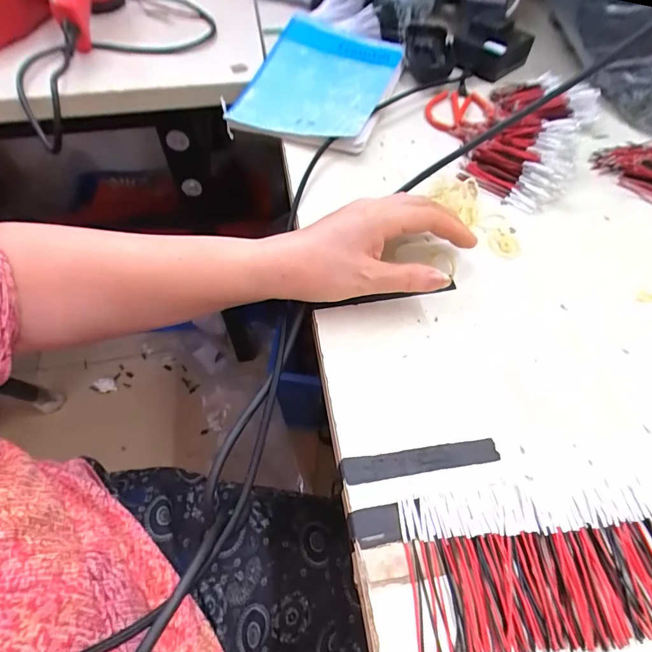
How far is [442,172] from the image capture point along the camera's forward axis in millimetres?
401

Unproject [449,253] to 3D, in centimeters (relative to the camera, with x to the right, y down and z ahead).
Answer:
(10.5, -6.2, 35.0)

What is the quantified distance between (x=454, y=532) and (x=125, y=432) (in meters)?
0.969

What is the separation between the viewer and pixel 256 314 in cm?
103.6

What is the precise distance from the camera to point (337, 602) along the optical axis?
331mm

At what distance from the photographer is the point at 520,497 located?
239mm

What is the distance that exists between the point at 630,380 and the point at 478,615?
0.636 feet

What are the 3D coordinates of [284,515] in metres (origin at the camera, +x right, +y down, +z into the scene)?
(-0.038, 0.173, 0.376)

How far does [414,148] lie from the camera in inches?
17.61

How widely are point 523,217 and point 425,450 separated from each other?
246 millimetres

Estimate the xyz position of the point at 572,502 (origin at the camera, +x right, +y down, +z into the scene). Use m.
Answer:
(0.141, 0.101, 0.236)

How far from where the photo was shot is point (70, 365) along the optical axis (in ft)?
3.504

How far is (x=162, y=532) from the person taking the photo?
1.088ft

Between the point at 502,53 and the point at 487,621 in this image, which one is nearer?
the point at 487,621

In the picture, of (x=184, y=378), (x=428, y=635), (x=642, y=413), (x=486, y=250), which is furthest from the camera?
(x=184, y=378)

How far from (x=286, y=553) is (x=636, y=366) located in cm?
30.9

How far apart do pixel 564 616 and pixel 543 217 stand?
0.311 m

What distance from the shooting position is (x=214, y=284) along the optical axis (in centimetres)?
29.2

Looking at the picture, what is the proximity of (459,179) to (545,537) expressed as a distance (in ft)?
1.023

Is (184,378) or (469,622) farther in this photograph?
(184,378)

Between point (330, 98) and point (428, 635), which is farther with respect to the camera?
point (330, 98)

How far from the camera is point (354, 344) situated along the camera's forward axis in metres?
0.300

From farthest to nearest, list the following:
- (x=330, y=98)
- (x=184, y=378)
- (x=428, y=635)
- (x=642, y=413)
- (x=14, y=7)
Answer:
(x=184, y=378) → (x=14, y=7) → (x=330, y=98) → (x=642, y=413) → (x=428, y=635)
